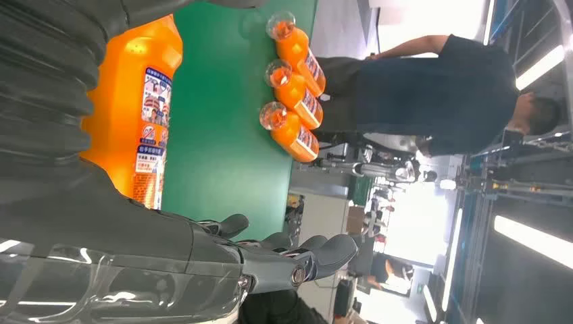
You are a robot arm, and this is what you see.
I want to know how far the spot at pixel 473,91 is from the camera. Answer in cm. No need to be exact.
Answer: 85 cm
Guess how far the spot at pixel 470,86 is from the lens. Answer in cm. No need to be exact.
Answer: 84 cm
